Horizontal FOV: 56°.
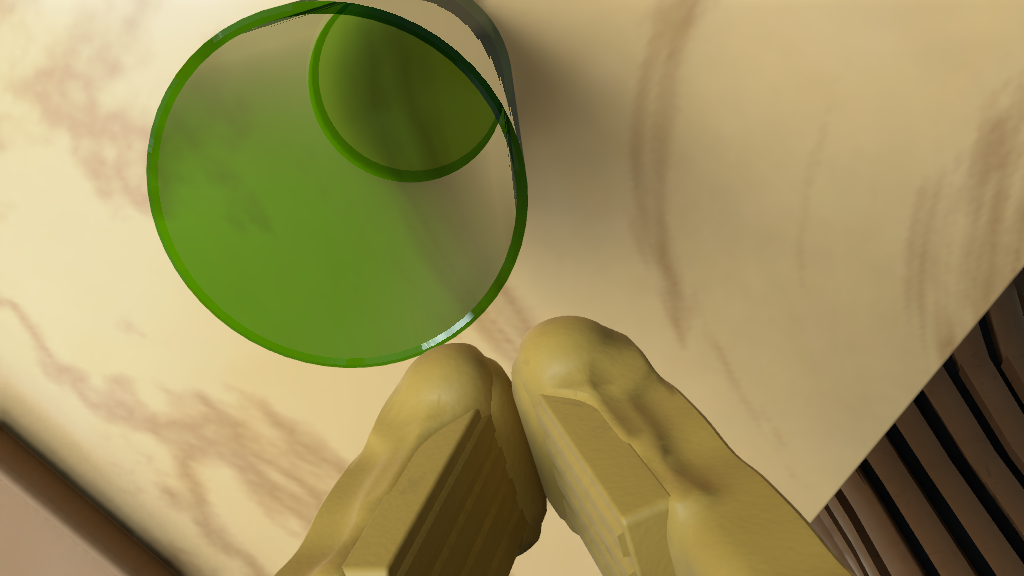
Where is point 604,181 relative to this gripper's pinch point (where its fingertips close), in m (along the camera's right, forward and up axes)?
(0.025, 0.149, 0.049)

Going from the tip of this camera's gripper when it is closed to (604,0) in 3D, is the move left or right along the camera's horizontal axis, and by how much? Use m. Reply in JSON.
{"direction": "right", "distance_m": 0.023}

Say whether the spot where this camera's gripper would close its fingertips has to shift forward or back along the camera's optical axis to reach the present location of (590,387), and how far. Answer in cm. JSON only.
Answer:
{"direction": "back", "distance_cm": 2.1}

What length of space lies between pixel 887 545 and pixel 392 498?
83.5cm

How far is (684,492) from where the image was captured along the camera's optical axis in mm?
94

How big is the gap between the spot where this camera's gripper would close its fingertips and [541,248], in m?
0.160

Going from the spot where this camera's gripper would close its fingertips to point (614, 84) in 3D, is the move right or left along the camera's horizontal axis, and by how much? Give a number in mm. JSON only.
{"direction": "right", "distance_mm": 27}

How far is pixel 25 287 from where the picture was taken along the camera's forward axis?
300 millimetres

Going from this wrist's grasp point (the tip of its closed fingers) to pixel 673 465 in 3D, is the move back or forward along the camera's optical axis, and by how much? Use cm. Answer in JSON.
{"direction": "back", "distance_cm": 3.6}

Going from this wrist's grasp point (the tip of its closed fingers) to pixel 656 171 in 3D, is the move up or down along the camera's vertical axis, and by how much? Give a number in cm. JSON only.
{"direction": "up", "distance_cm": 5.2}

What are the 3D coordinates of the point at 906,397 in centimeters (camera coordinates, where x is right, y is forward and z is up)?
(12.7, 30.9, -3.5)

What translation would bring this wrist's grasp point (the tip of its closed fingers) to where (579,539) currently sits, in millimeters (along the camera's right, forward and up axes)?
(21, 198, -69)

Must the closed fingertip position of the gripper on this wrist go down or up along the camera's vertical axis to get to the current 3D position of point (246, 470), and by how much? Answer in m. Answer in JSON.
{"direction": "down", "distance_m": 0.044}

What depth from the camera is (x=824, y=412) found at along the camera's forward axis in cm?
31.2

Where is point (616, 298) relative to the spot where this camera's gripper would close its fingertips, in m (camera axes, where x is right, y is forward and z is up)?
(0.030, 0.163, 0.014)

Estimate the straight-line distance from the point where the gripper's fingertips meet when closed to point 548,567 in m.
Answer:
0.219

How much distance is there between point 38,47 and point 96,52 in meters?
0.016

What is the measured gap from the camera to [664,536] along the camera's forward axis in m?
0.094

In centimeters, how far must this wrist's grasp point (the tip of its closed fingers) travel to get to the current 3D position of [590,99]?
15.8

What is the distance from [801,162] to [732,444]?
9.6 centimetres
